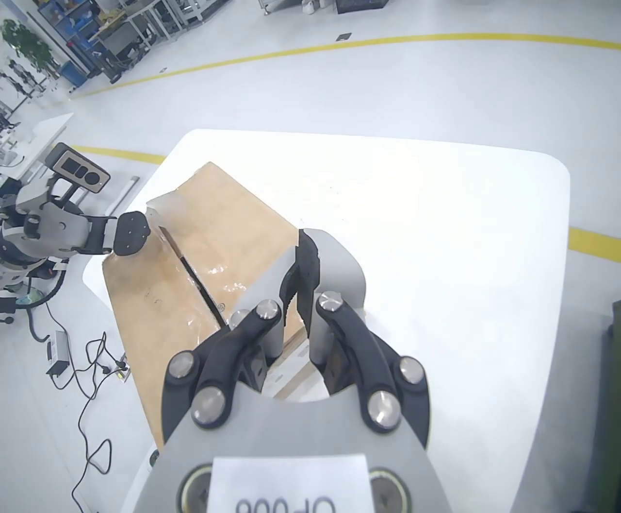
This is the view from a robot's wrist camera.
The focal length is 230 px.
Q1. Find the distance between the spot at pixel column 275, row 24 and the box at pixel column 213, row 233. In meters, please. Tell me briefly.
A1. Best guess: 3.42 metres.

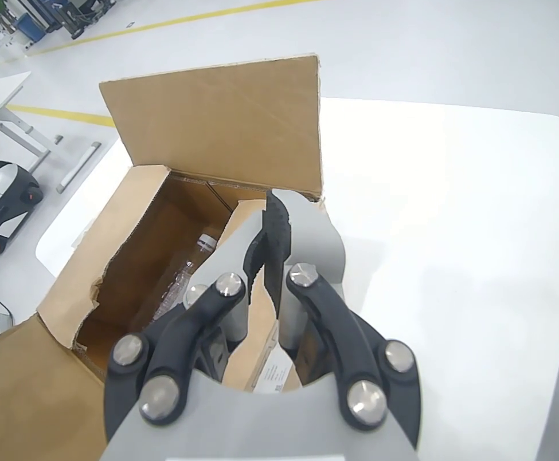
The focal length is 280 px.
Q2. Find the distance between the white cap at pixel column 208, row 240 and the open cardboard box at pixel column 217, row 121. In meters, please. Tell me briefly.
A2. Best guess: 0.22 metres.

